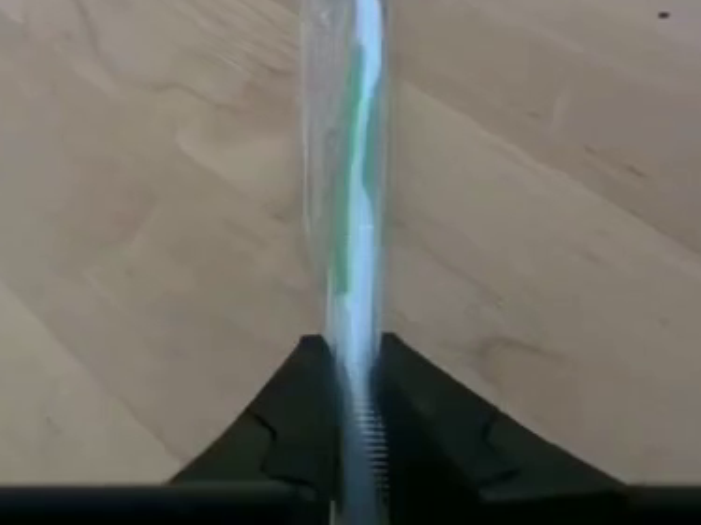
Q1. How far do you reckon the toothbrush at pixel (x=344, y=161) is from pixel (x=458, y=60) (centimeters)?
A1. About 4 cm.

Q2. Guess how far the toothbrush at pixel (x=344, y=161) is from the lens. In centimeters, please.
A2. Maybe 12 cm.

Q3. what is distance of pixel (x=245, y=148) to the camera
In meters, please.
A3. I'd estimate 0.13 m.

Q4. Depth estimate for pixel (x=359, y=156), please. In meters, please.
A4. The depth is 0.12 m.

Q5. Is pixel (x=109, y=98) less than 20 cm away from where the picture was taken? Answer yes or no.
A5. Yes

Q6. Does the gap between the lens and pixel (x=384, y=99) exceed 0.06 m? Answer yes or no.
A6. Yes

